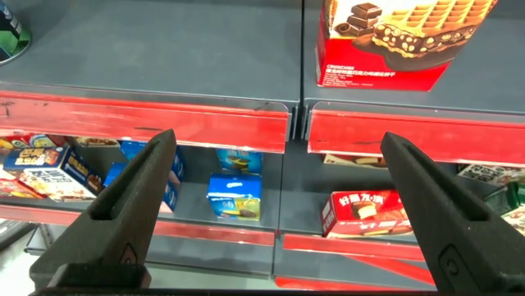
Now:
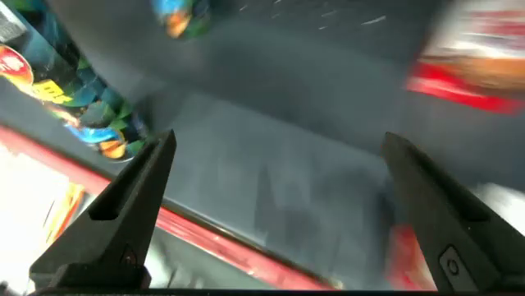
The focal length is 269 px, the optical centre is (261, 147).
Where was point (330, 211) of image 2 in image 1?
[246, 51]
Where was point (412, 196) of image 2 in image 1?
on the gripper
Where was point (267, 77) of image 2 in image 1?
out of view
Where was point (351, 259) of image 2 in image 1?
[278, 80]
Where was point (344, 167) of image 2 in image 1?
[250, 17]
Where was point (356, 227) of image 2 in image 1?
[276, 56]
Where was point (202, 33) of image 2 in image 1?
out of view
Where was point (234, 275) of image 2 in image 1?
hidden
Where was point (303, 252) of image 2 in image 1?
[226, 89]
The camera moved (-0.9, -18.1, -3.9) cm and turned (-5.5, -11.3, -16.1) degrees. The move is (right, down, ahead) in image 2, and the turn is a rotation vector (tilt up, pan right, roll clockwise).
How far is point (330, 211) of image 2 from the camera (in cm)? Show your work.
Match in image 1: (246, 51)
Lens distortion: small
Corrected for the turn = (246, 51) rotated by (5.5, 11.3, 16.1) degrees = (332, 26)
Parallax in y = 26 - 211 = -185 px
Pixels from centre = 26 - 147 = -121 px
Depth = (focal length * move down - pixels from centre * move ahead) / parallax = (269 * (-18.1) - (-121) * (-3.9)) / (-185) = (-4868.9 - 471.9) / (-185) = -5340.8 / (-185) = 28.9 cm
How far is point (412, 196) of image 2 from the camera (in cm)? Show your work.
Match in image 1: it moves with the camera, so can't triangulate
Depth by eye ~ 9.9 cm
